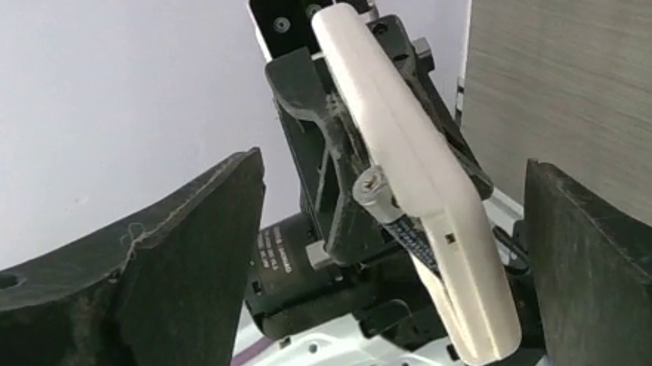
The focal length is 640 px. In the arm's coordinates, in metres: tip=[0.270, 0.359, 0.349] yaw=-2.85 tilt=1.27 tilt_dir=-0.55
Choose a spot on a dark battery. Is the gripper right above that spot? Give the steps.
Dark battery: pixel (377, 189)
Where the gripper would land: (391, 171)
Offset right in the picture: about 0.003 m
Offset up in the picture: about -0.003 m
Picture right, in the arm's axes = (cos(yaw), sin(yaw)) = (cos(-2.85), sin(-2.85)) = (-0.958, -0.287)
Picture up, in the arm's axes = (-sin(yaw), cos(yaw)) = (0.287, -0.958)
Move = offset right * picture right + offset up * picture up = 0.003 * (-0.958, -0.287) + (-0.003) * (0.287, -0.958) = (-0.004, 0.002) m
New position = tip + move = (0.270, 0.359) + (-0.004, 0.002) = (0.266, 0.361) m
Distance to move = sqrt((-0.004)^2 + 0.002^2) = 0.004 m
Lined up (within 0.02 m)? 0.004 < 0.02, so yes
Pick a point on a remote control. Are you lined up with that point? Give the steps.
Remote control: pixel (425, 171)
Where the gripper would land: (391, 171)
Offset right in the picture: about 0.014 m
Offset up in the picture: about 0.002 m
Picture right, in the arm's axes = (cos(yaw), sin(yaw)) = (cos(-2.85), sin(-2.85)) = (-0.958, -0.287)
Picture up, in the arm's axes = (-sin(yaw), cos(yaw)) = (0.287, -0.958)
Move = offset right * picture right + offset up * picture up = 0.014 * (-0.958, -0.287) + 0.002 * (0.287, -0.958) = (-0.013, -0.006) m
New position = tip + move = (0.270, 0.359) + (-0.013, -0.006) = (0.257, 0.353) m
Distance to move = sqrt((-0.013)^2 + (-0.006)^2) = 0.014 m
Lined up (within 0.02 m)? 0.014 < 0.02, so yes
